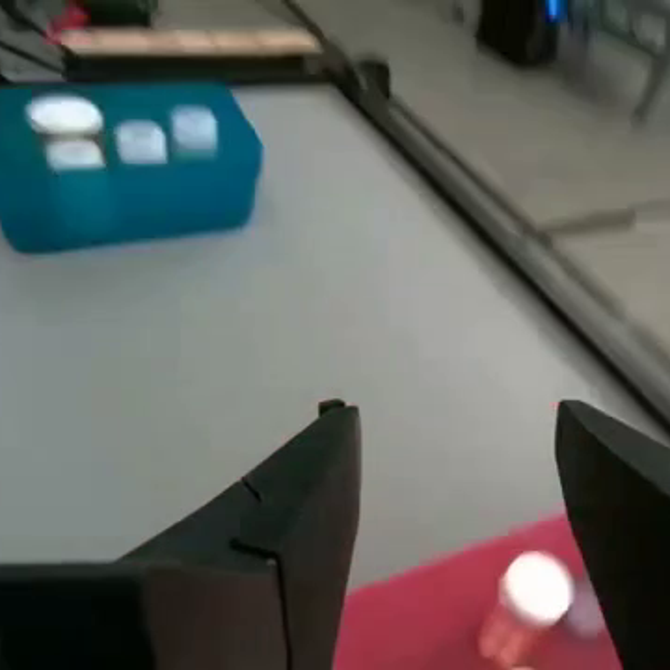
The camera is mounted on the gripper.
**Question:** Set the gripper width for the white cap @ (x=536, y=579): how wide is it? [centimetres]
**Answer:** 2.8 centimetres

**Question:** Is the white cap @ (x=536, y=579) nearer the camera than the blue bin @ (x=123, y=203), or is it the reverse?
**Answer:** The white cap

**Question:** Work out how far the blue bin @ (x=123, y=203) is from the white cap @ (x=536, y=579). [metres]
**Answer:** 0.363 metres

